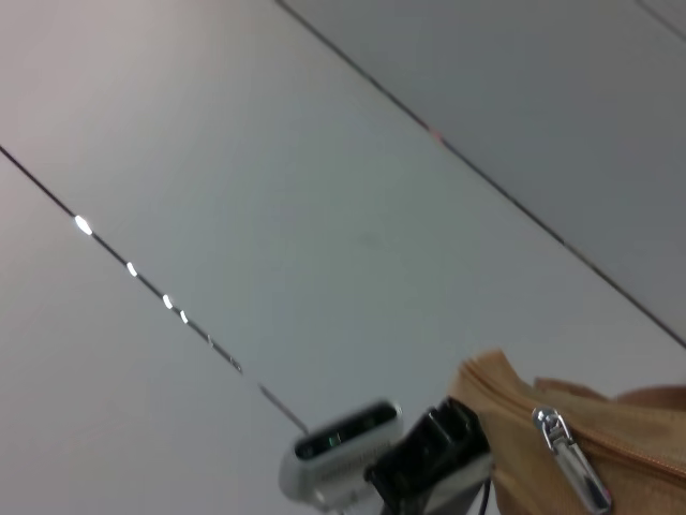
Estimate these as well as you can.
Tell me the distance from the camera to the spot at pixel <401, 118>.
868 millimetres
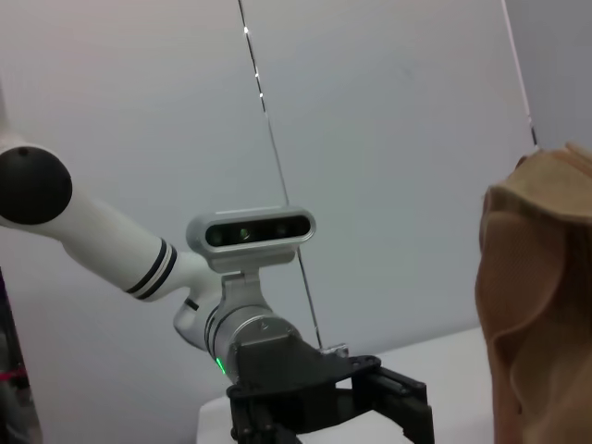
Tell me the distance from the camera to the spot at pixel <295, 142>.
844 millimetres
